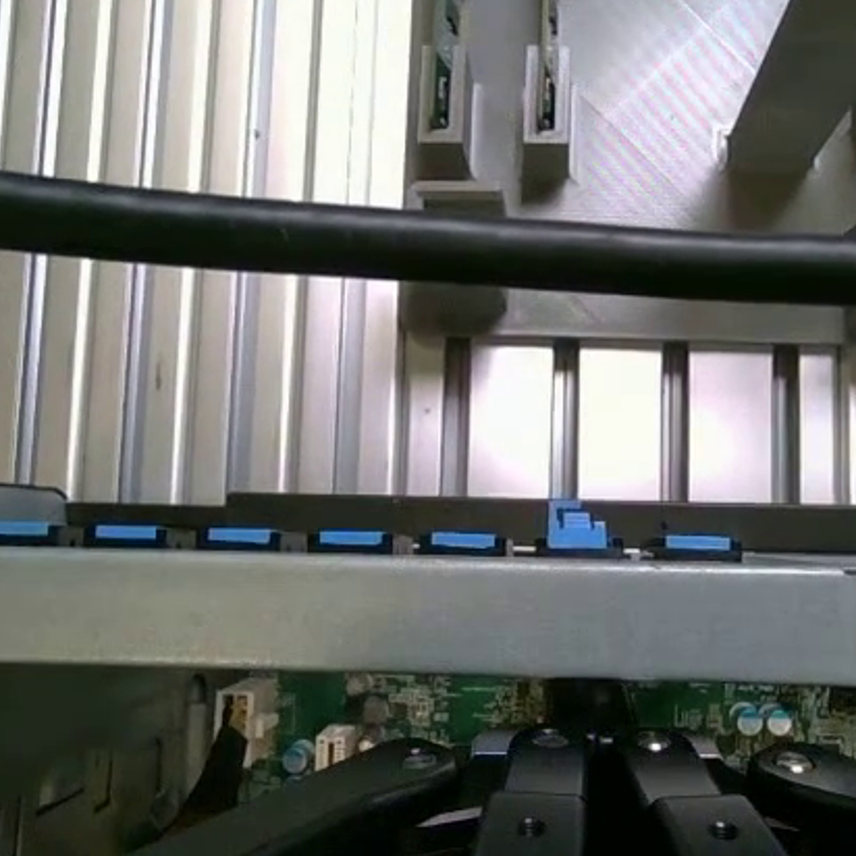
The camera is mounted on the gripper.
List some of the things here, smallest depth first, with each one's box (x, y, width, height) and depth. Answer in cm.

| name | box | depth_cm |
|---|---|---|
| blue plastic clip | [318, 530, 68, 19] | 14.0 |
| blue plastic clip | [206, 528, 70, 21] | 14.0 |
| blue plastic clip | [430, 532, 71, 19] | 14.1 |
| blue plastic clip | [91, 524, 73, 18] | 14.1 |
| blue plastic clip | [665, 534, 70, 19] | 14.1 |
| blue plastic clip | [544, 501, 67, 50] | 15.3 |
| white connector | [214, 677, 64, 92] | 24.8 |
| white connector | [316, 725, 43, 46] | 25.5 |

